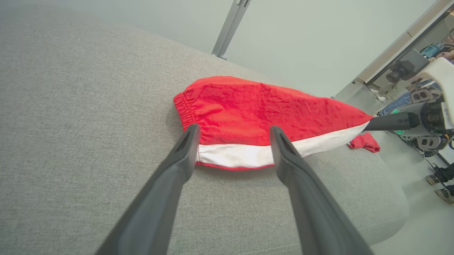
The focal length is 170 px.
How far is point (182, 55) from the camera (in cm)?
40.3
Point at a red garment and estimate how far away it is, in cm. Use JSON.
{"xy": [235, 106], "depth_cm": 27.7}
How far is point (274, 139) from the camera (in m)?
0.093
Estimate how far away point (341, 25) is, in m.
0.786
